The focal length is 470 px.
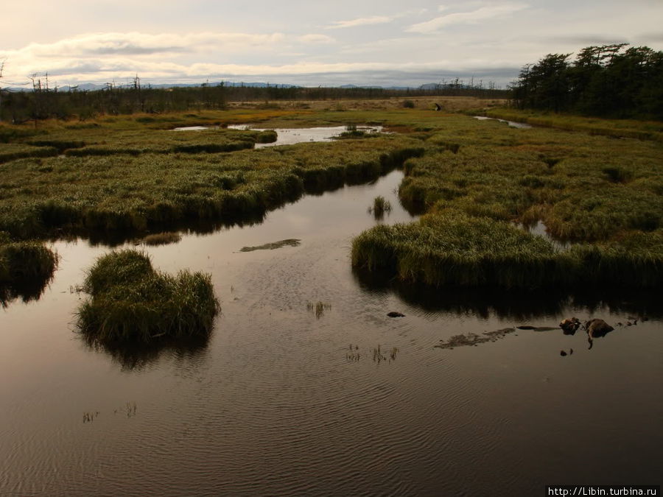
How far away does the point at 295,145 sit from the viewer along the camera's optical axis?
43.8 m

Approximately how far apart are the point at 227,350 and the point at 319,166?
78.0 ft

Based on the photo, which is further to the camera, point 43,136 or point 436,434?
point 43,136

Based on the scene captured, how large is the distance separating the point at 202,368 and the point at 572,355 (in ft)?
29.1

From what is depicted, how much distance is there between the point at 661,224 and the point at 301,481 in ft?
59.5

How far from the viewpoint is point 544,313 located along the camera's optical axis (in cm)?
1340

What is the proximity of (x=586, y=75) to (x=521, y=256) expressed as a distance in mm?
73042

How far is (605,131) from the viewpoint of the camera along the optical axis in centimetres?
5634

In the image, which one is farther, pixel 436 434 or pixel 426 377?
pixel 426 377

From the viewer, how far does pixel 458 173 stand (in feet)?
96.7

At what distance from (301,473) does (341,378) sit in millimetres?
2820

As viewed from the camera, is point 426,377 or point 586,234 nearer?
point 426,377

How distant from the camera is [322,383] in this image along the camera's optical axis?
10062 mm

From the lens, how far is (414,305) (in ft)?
45.7

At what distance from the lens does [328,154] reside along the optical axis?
3822cm

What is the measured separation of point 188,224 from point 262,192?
5.02 metres

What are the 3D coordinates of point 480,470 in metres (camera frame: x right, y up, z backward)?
(2.48, -3.70, -7.75)

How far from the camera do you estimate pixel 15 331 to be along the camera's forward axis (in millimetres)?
12547

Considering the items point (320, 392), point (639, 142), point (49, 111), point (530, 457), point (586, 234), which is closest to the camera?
point (530, 457)

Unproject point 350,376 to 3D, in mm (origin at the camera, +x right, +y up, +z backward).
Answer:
(417, -2847, -10352)

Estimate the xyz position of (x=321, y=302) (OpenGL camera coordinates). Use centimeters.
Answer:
(-30, -161, -1398)

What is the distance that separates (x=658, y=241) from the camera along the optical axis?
52.0 ft

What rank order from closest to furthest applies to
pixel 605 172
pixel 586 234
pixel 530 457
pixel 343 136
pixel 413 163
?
pixel 530 457 → pixel 586 234 → pixel 605 172 → pixel 413 163 → pixel 343 136
